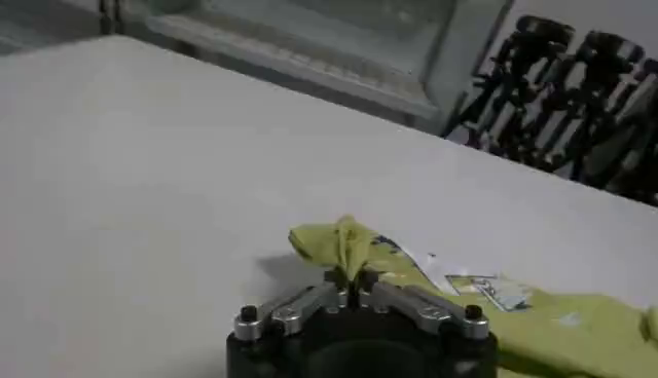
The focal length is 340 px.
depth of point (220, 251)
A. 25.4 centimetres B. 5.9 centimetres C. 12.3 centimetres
A

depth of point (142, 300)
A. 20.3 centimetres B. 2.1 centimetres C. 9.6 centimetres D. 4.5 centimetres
A

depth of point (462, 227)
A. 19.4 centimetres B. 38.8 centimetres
B

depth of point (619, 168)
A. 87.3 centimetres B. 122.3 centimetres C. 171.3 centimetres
B

